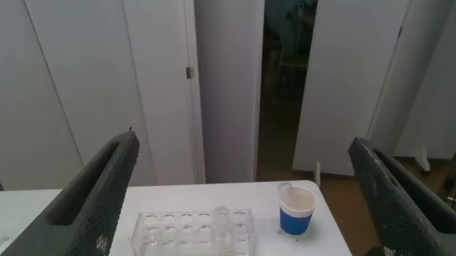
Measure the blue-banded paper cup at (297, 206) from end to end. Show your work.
Real size ≈ 10.3 cm
Edge pixels: (297, 186), (297, 235)
Size in pixels = 235 - 186 = 49 px
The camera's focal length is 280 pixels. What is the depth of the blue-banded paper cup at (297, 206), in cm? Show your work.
Depth = focal length * real size / size in pixels = 280 * 10.3 / 49 = 58.9 cm
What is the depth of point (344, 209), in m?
1.62
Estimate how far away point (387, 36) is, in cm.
130.3
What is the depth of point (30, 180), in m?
1.49
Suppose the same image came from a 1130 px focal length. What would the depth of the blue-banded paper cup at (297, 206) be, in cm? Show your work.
Depth = focal length * real size / size in pixels = 1130 * 10.3 / 49 = 237.5 cm
